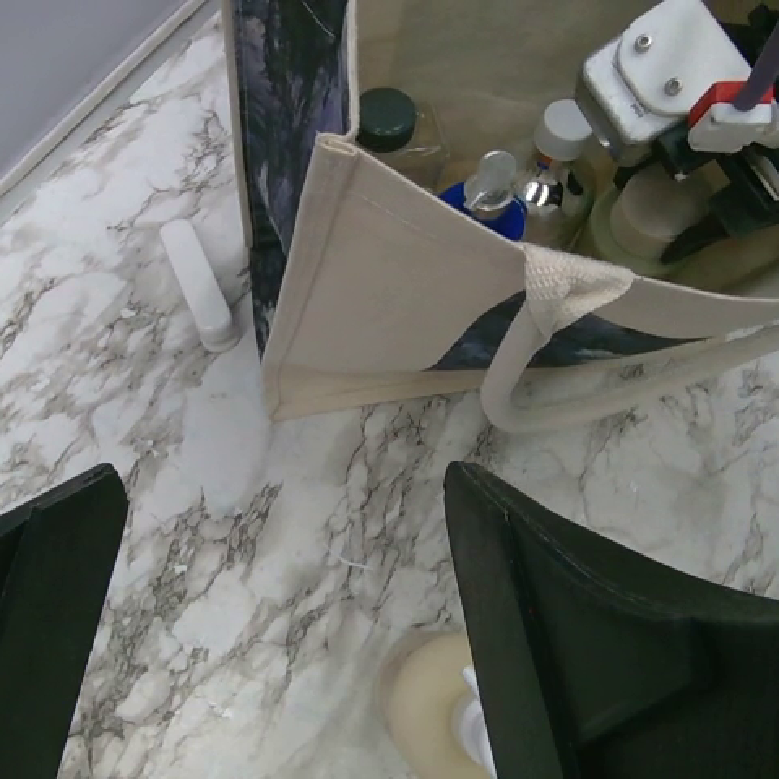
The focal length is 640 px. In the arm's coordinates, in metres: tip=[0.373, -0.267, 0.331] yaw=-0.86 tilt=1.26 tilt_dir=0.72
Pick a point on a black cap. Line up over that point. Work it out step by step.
Black cap: at (385, 109)
Where the gripper would land: (306, 595)
Error right in the picture ≈ 0.047 m
Error up in the picture ≈ 0.241 m
Picture right, in the arm's axes = (cos(yaw), sin(yaw)) = (cos(-0.86), sin(-0.86)) = (0.652, -0.758)
Picture up, in the arm's axes = (-sin(yaw), cos(yaw)) = (0.758, 0.652)
Move = error right × picture right + error up × picture up = 0.047 × (0.652, -0.758) + 0.241 × (0.758, 0.652) = (0.213, 0.122) m
Goal = tip + move = (0.373, -0.267) + (0.213, 0.122) = (0.586, -0.145) m
Length of the move = √(0.213² + 0.122²) = 0.245 m
Lined up before moving (within 0.02 m)? 0.245 ≥ 0.02, so no
